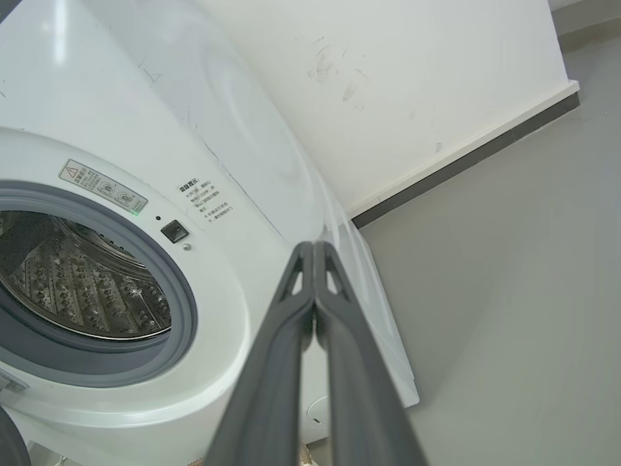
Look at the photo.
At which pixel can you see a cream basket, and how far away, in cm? can't see any cream basket
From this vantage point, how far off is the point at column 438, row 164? about 96.6 cm
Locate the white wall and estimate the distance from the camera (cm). column 419, row 80, 87.0 cm
